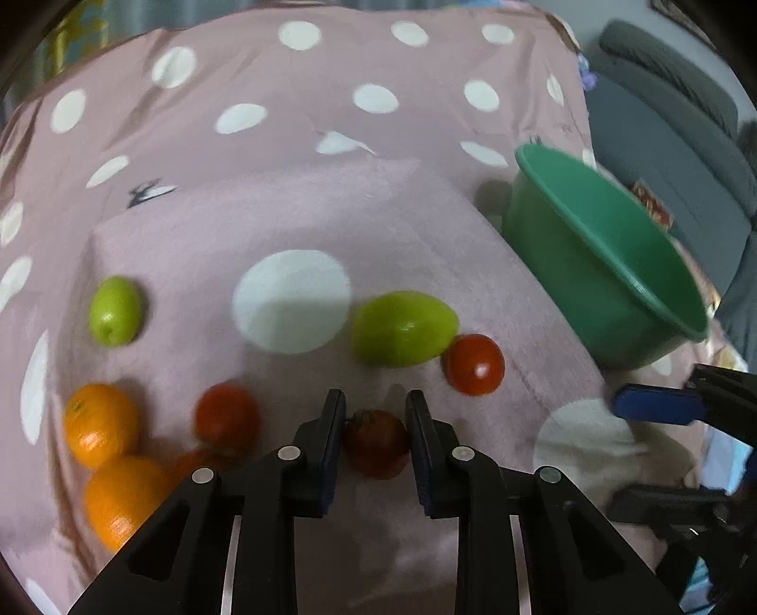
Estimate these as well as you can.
Operator: Set the gripper width for the green mango: how wide is it? Report lengths in centimeters. Number only.
Robot: 3.4
Operator: Pick the nearer of the green bowl and the pink polka-dot cloth.
Robot: green bowl
Operator: Let me know the depth of the small red tomato. Report lengths in centimeters. Number only.
Robot: 10.3
Operator: I want to know how far the green mango is from the camera. Report lengths in centimeters. Number only.
Robot: 12.1
Operator: How much does the green mango measure along its longest side? Report lengths in centimeters. Number only.
Robot: 5.0
